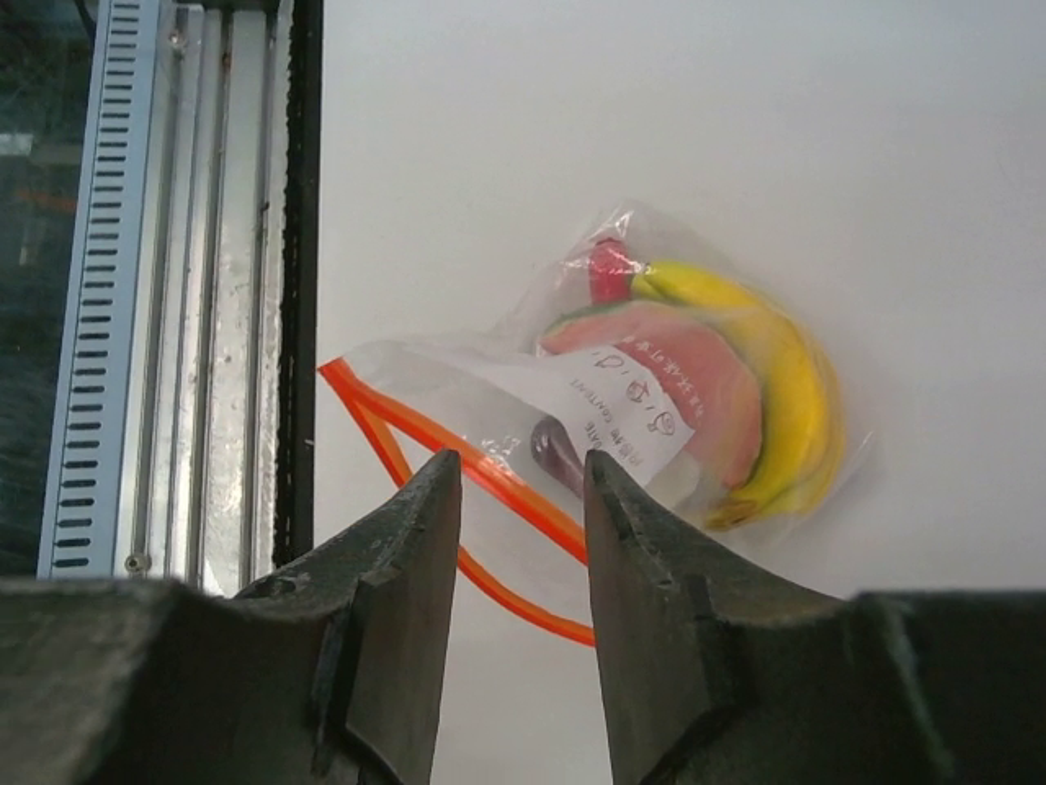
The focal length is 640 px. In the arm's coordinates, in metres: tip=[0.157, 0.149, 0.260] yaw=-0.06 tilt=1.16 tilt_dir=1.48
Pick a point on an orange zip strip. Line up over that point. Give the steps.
Orange zip strip: pixel (371, 409)
Going straight down, the gripper lands at: (502, 502)
Gap right in the picture ≈ -0.056 m
Gap up in the picture ≈ 0.041 m
Picture right, in the arm's axes = (cos(yaw), sin(yaw)) = (cos(-0.06), sin(-0.06)) = (0.998, -0.060)
Picture up, in the arm's axes = (-sin(yaw), cos(yaw)) = (0.060, 0.998)
Move = gap right × picture right + gap up × picture up = -0.056 × (0.998, -0.060) + 0.041 × (0.060, 0.998) = (-0.053, 0.044) m
Target = tip + move = (0.157, 0.149) + (-0.053, 0.044) = (0.104, 0.193) m
Distance to move = √((-0.053)² + 0.044²) = 0.069 m
Lined up before moving (within 0.02 m)? 0.069 ≥ 0.02, so no
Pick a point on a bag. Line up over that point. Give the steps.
Bag: pixel (638, 352)
Going straight down, the gripper lands at: (502, 502)
Gap right in the picture ≈ 0.060 m
Gap up in the picture ≈ 0.068 m
Picture right, in the arm's axes = (cos(yaw), sin(yaw)) = (cos(-0.06), sin(-0.06)) = (0.998, -0.060)
Picture up, in the arm's axes = (-sin(yaw), cos(yaw)) = (0.060, 0.998)
Move = gap right × picture right + gap up × picture up = 0.060 × (0.998, -0.060) + 0.068 × (0.060, 0.998) = (0.064, 0.064) m
Target = tip + move = (0.157, 0.149) + (0.064, 0.064) = (0.221, 0.213) m
Distance to move = √(0.064² + 0.064²) = 0.091 m
Lined up before moving (within 0.02 m)? 0.091 ≥ 0.02, so no
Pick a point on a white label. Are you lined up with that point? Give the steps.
White label: pixel (612, 404)
Going straight down, the gripper lands at: (502, 502)
Gap right in the picture ≈ 0.046 m
Gap up in the picture ≈ 0.041 m
Picture right, in the arm's axes = (cos(yaw), sin(yaw)) = (cos(-0.06), sin(-0.06)) = (0.998, -0.060)
Picture up, in the arm's axes = (-sin(yaw), cos(yaw)) = (0.060, 0.998)
Move = gap right × picture right + gap up × picture up = 0.046 × (0.998, -0.060) + 0.041 × (0.060, 0.998) = (0.048, 0.038) m
Target = tip + move = (0.157, 0.149) + (0.048, 0.038) = (0.205, 0.187) m
Distance to move = √(0.048² + 0.038²) = 0.061 m
Lined up (within 0.02 m)? 0.061 ≥ 0.02, so no
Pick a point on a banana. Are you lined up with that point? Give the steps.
Banana: pixel (804, 434)
Going straight down, the gripper lands at: (502, 502)
Gap right in the picture ≈ 0.175 m
Gap up in the picture ≈ 0.047 m
Picture right, in the arm's axes = (cos(yaw), sin(yaw)) = (cos(-0.06), sin(-0.06)) = (0.998, -0.060)
Picture up, in the arm's axes = (-sin(yaw), cos(yaw)) = (0.060, 0.998)
Move = gap right × picture right + gap up × picture up = 0.175 × (0.998, -0.060) + 0.047 × (0.060, 0.998) = (0.177, 0.036) m
Target = tip + move = (0.157, 0.149) + (0.177, 0.036) = (0.334, 0.185) m
Distance to move = √(0.177² + 0.036²) = 0.181 m
Lined up (within 0.02 m)? 0.181 ≥ 0.02, so no
